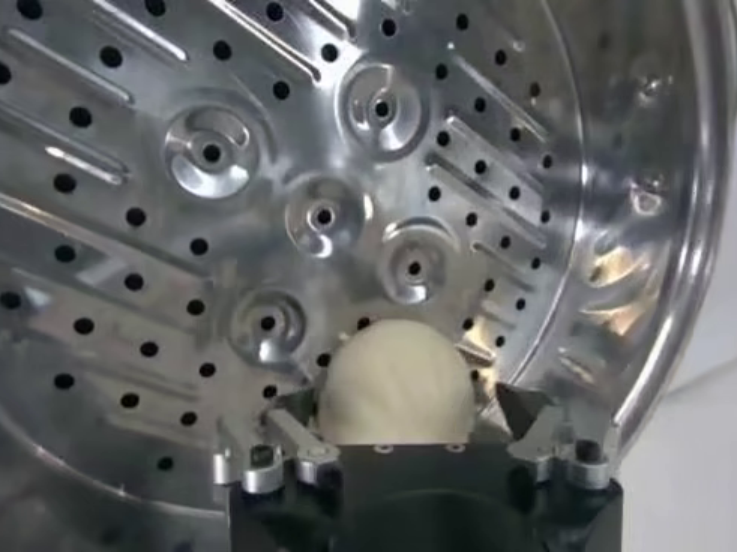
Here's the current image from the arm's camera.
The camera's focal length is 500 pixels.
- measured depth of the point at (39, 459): 19.1 centimetres.
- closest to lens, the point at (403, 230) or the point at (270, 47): The point at (270, 47).
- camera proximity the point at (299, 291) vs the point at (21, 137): The point at (21, 137).
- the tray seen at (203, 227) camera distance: 19.6 centimetres.
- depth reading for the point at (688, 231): 20.2 centimetres.
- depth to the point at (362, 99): 20.8 centimetres.
